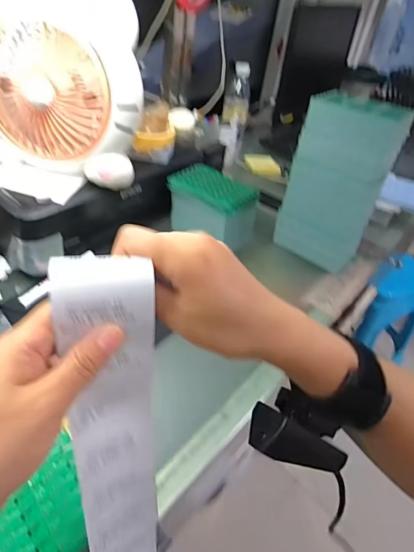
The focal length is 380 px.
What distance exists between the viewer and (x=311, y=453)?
0.894 ft

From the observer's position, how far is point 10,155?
58.3 cm

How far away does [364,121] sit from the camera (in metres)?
0.566

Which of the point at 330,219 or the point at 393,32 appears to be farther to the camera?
the point at 393,32

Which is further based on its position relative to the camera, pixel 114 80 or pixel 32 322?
pixel 114 80

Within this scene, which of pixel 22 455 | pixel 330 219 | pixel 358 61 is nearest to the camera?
pixel 22 455

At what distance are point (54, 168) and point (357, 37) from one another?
1.611 m

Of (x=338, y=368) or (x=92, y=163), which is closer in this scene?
(x=338, y=368)

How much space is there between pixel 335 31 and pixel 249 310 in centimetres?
133.3

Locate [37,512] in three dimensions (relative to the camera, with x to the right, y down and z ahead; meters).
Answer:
(-0.130, 0.179, 0.299)

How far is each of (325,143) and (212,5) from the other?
135.7 centimetres

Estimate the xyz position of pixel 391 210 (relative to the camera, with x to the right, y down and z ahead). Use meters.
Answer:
(0.387, -0.142, 0.832)

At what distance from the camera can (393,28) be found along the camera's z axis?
168.2cm

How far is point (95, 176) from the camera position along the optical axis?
1.819 feet

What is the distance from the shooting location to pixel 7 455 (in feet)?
0.576

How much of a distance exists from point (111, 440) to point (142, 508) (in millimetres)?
81

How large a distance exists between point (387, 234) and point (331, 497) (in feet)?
2.522

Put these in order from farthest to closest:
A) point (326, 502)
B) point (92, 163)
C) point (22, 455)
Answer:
point (326, 502), point (92, 163), point (22, 455)

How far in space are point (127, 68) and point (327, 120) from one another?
31.1cm

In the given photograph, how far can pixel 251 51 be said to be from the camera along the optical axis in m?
1.627

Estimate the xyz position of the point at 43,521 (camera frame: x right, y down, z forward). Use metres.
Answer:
(-0.124, 0.183, 0.296)

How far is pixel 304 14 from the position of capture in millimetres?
1195

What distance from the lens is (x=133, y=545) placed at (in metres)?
0.313
